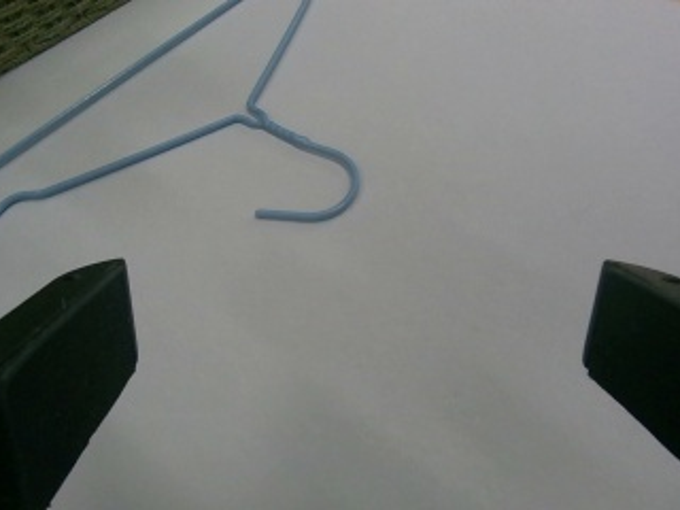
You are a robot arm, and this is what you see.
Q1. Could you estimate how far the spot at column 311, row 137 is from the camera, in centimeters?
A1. The camera is 27.7cm from the spot at column 311, row 137.

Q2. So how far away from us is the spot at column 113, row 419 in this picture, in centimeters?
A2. Approximately 19.4cm.

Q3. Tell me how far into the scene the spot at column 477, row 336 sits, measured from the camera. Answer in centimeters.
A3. 20.6cm.

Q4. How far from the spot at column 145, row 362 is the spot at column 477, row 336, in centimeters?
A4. Approximately 15.0cm.

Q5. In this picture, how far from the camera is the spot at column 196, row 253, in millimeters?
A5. 237mm, roughly.

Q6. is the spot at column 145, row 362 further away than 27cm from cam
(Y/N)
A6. N

